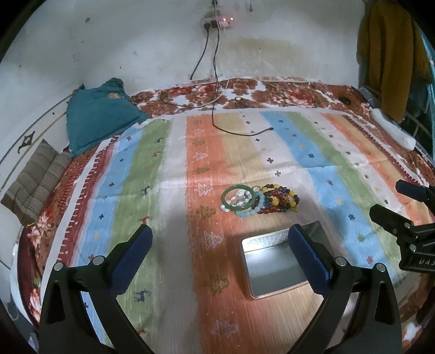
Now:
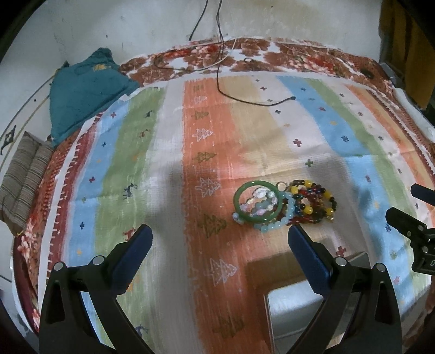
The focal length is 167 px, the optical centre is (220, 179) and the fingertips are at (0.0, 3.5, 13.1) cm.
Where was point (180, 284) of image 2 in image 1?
[182, 248]
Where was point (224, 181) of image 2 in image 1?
[215, 186]
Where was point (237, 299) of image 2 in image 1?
[223, 260]
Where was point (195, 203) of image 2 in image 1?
[194, 198]
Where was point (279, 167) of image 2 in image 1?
[255, 176]
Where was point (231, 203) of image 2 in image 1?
[219, 199]
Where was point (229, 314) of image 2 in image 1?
[217, 272]
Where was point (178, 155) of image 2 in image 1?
[183, 169]
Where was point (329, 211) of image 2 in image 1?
[293, 204]
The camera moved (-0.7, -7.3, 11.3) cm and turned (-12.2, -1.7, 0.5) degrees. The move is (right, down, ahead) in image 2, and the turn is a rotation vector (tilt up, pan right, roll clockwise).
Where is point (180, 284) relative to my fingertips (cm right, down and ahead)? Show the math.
Match in image 1: (182, 248)
Lens distortion: too large to triangulate
Depth by eye ~ 18.7 cm
Right of the camera ~ -5.3 cm
Down from the camera ~ 13.9 cm
From the fingertips = (right, down, depth) - fingertips = (-5.3, 13.9, 18.7) - (0.0, 3.5, 13.1) = (-5.3, 10.4, 5.6) cm
Would closing now pinch that exact spot? no
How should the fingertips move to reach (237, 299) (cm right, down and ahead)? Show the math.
Match in image 1: (223, 260)
Lens distortion: too large to triangulate
Depth by eye ~ 17.4 cm
Right of the camera ~ 2.2 cm
Down from the camera ~ 15.3 cm
From the fingertips = (right, down, depth) - fingertips = (2.2, 15.3, 17.4) - (0.0, 3.5, 13.1) = (2.2, 11.8, 4.3) cm
Would closing now pinch that exact spot? no
